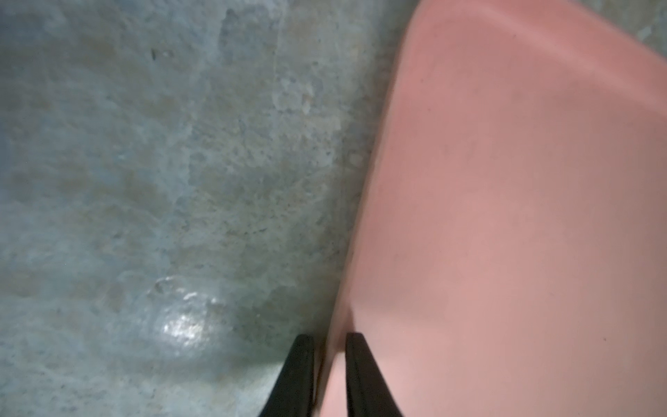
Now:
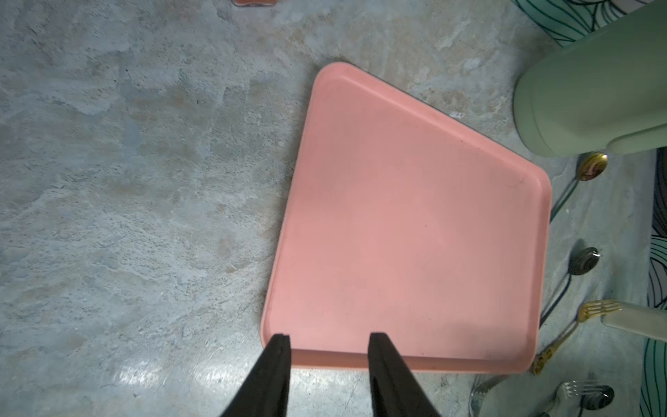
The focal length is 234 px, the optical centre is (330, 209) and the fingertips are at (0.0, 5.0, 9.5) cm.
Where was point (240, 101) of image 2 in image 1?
[264, 51]
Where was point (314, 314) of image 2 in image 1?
out of view
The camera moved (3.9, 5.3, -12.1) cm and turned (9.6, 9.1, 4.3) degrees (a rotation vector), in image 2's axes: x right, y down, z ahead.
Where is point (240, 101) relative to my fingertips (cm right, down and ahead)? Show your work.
Match in image 1: (264, 51)
Lens distortion: small
With the camera's turn undone = (264, 51) rotated by (-9.6, -9.1, -4.3) degrees = (220, 102)
Shift in x = 220 - 240 = -20 px
Pixels from centre = 220 - 330 = -110 px
Depth = (focal length * move right - pixels from centre * move ahead) / shift = (234 * 3.9 - (-110) * (-12.1)) / (-20) = (912.6 - 1331) / (-20) = -418.4 / (-20) = 20.9 cm
Right of the camera ≈ -8.0 cm
Down from the camera ≈ -9.1 cm
Offset = (right, down, depth) - fingertips = (-8.0, -9.1, 20.9) - (0.0, 5.0, 9.5) = (-8.0, -14.1, 11.4) cm
Would closing now pinch that exact spot? no
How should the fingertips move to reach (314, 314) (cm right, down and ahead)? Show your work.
Match in image 1: out of view, so can't triangulate
Depth ≈ 21.6 cm
Right of the camera ≈ -1.4 cm
Down from the camera ≈ 9.0 cm
Offset = (right, down, depth) - fingertips = (-1.4, 9.0, 21.6) - (0.0, 5.0, 9.5) = (-1.4, 4.0, 12.1) cm
Would closing now pinch that exact spot? no
